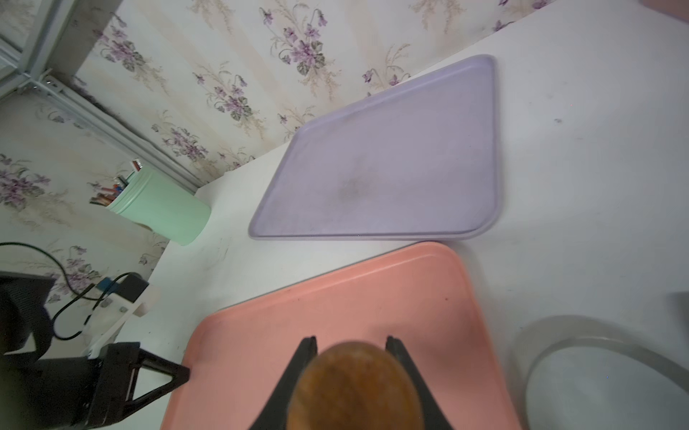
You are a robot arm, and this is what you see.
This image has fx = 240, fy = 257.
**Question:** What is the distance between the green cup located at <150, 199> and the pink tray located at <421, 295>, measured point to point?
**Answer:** Roughly 0.542 m in a straight line.

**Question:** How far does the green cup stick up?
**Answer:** It's 0.146 m tall.

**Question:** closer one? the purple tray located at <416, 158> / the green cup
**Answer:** Closer: the purple tray

